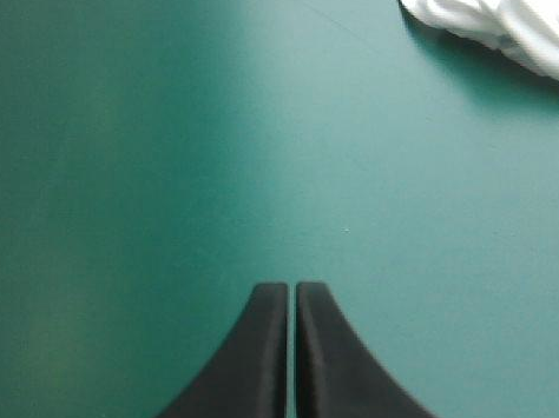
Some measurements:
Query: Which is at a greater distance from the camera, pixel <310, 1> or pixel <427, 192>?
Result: pixel <310, 1>
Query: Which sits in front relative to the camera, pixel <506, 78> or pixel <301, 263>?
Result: pixel <301, 263>
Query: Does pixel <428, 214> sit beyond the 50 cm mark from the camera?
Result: no
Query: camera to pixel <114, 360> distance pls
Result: 29.8 cm
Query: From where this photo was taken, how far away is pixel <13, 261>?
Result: 34.2 cm
